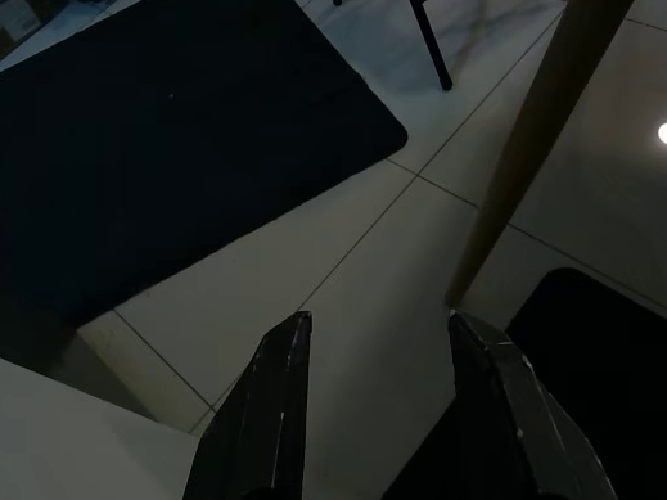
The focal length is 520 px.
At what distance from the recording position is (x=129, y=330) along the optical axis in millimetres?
893

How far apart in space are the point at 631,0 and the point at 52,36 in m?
1.354

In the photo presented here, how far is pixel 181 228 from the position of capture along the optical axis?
3.167 feet

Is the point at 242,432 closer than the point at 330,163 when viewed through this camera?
Yes

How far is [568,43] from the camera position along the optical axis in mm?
431

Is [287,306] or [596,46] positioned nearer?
[596,46]

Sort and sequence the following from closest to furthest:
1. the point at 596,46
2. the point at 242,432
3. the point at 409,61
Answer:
the point at 242,432 → the point at 596,46 → the point at 409,61

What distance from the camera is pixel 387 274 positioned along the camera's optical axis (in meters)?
0.866

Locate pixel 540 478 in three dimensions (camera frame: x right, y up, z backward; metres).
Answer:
(0.027, -0.030, -0.065)

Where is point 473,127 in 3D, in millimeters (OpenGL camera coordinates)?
(262, 227, -966)

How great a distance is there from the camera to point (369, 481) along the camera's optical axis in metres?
0.721

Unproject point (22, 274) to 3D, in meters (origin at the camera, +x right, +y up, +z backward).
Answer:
(-0.587, -0.047, -0.969)

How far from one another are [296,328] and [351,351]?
73.3 cm

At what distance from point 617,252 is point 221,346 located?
2.186 feet

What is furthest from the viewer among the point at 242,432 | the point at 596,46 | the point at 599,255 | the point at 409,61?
the point at 409,61

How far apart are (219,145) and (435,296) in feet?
1.728

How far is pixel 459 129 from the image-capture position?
0.969 meters

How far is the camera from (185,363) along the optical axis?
33.52 inches

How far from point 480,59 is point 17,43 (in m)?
1.125

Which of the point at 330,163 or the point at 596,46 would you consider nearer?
the point at 596,46

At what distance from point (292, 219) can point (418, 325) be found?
1.003 ft

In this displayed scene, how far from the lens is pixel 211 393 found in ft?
2.688

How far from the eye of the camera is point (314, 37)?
113.4 cm
